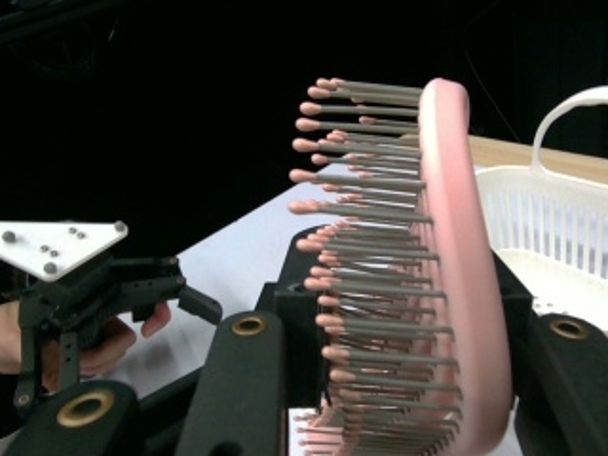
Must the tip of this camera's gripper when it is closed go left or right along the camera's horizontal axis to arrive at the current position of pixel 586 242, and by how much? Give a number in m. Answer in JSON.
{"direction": "right", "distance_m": 0.162}

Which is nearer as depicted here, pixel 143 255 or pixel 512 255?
pixel 512 255

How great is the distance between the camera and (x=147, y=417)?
0.209ft

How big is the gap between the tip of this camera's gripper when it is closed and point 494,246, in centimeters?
23.5

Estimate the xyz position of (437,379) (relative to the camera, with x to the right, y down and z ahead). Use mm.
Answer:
(23, 25, 67)

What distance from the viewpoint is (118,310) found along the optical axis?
332 mm

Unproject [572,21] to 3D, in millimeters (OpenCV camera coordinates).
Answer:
(718, -551, 1031)

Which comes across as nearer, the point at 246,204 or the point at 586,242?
the point at 586,242

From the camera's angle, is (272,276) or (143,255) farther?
(143,255)

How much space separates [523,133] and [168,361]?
132.3 centimetres

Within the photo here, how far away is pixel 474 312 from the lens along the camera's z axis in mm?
62

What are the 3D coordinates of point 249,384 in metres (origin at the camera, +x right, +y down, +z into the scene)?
(-0.007, 0.022, 0.059)

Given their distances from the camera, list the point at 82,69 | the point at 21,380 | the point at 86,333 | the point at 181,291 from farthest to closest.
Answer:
the point at 82,69 → the point at 181,291 → the point at 86,333 → the point at 21,380

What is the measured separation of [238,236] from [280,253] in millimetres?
87

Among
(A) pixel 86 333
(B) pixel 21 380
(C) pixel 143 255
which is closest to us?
(B) pixel 21 380

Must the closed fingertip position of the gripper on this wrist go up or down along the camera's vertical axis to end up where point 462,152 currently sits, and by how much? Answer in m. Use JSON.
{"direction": "up", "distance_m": 0.022}

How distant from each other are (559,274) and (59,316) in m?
0.355

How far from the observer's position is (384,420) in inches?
3.04

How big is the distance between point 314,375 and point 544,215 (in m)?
0.250

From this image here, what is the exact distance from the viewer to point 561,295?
0.279 m

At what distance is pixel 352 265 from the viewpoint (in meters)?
0.079

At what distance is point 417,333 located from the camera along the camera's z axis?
0.070m

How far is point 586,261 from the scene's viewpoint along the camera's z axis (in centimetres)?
25.7

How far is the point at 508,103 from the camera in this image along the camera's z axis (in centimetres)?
128.6

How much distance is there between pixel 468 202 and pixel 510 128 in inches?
57.42

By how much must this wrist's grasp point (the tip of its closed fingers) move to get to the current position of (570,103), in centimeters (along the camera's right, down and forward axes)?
(12.4, -7.6, 9.7)
